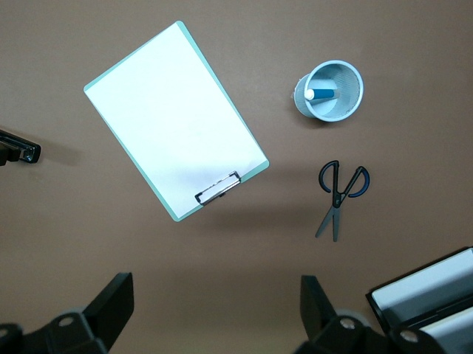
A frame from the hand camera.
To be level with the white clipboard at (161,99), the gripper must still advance 38.7 centimeters.
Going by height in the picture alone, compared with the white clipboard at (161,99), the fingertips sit lower.
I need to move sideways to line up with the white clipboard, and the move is 12.8 centimeters left.
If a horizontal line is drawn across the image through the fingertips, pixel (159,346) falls below it.
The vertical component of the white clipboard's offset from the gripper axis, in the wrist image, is 16.2 centimeters up.
